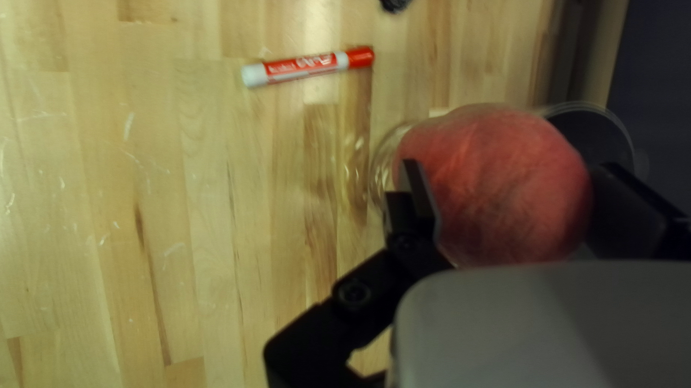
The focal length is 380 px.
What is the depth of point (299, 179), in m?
0.37
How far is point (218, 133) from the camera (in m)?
0.33
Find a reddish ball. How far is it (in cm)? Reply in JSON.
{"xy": [507, 184], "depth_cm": 14.2}
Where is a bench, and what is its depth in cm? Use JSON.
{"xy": [107, 180], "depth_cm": 29.9}
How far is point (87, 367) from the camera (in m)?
0.33
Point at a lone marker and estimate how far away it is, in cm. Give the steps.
Location: (303, 66)
Edge pixels: (242, 77), (374, 54)
Size in the image = sqrt((374 - 242)**2 + (77 - 54)**2) = 134 px
Physical size ~ 12.0 cm
Distance from the camera = focal length * physical size / size in the image = 380 * 12.0 / 134 = 34.0 cm
